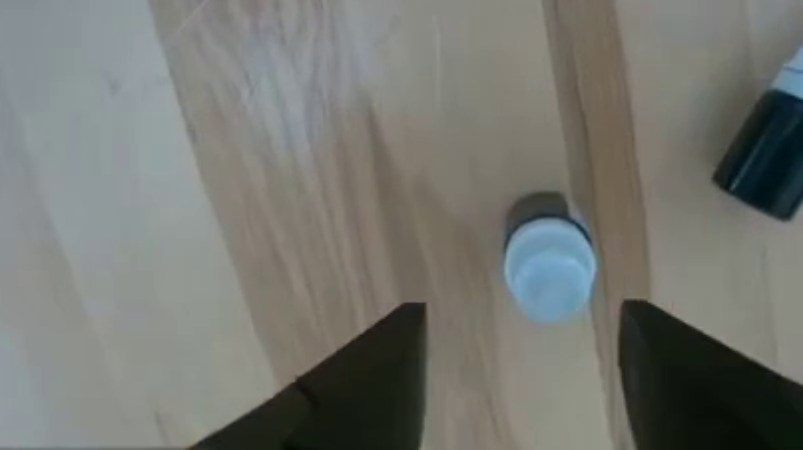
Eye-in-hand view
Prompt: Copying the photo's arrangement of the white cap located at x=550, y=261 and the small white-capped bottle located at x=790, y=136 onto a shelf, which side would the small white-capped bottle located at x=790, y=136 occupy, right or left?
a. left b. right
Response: b.

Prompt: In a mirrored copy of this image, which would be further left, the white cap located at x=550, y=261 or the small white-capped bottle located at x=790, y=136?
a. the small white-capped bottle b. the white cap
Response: a.

